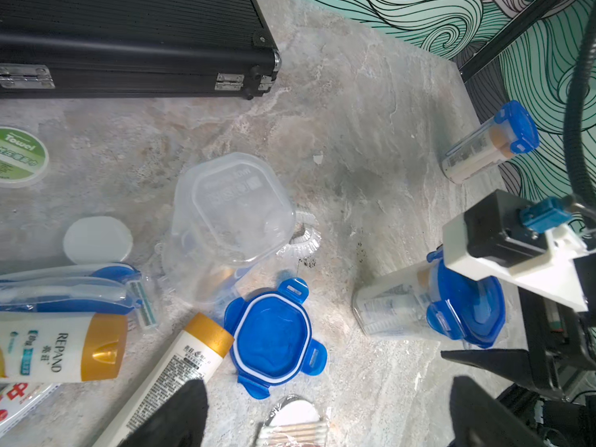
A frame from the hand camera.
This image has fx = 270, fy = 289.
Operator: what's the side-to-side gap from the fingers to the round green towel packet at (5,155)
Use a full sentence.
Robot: With respect to the gripper tips, the lateral displacement of the round green towel packet at (5,155) is 26 cm left.
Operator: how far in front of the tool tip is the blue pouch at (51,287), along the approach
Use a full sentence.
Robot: The blue pouch at (51,287) lies ahead of the gripper tips, along the gripper axis, by 9 cm.
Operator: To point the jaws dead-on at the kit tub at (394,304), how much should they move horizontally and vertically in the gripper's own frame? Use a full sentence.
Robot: The alignment correction needed for the kit tub at (394,304) in the gripper frame is 7 cm right and 11 cm down.
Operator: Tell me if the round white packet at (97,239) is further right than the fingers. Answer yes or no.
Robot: No
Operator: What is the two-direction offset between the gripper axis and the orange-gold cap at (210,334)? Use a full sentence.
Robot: To line the gripper up with the orange-gold cap at (210,334) in its own frame, it should move 10 cm left and 10 cm down.
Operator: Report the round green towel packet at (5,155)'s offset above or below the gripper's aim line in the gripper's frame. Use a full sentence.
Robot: The TCP, moving up or down in the gripper frame to center on the round green towel packet at (5,155), needs to go 4 cm up.
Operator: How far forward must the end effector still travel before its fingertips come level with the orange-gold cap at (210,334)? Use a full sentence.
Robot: Ignoring sideways offset, the orange-gold cap at (210,334) is ahead of the fingertips along the gripper's axis by 11 cm.
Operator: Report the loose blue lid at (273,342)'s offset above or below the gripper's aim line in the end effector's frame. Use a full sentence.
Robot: The TCP, moving up or down in the gripper's own frame to center on the loose blue lid at (273,342), needs to go 14 cm down.
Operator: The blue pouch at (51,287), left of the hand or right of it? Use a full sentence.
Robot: Compared with the jaws, the blue pouch at (51,287) is off to the left.
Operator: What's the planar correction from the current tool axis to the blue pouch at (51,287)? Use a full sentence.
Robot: To center the blue pouch at (51,287) on the tool axis, the gripper moves 19 cm left and 3 cm down.
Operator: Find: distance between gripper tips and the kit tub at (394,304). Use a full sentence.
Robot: The distance separating the kit tub at (394,304) from the fingertips is 21 cm.
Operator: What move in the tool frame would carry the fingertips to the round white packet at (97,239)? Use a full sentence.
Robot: Measured from the fingertips in the gripper's frame, the round white packet at (97,239) lies 20 cm left, 2 cm down and 14 cm forward.
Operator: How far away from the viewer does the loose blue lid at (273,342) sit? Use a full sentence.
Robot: The loose blue lid at (273,342) has a depth from the camera of 28 cm.
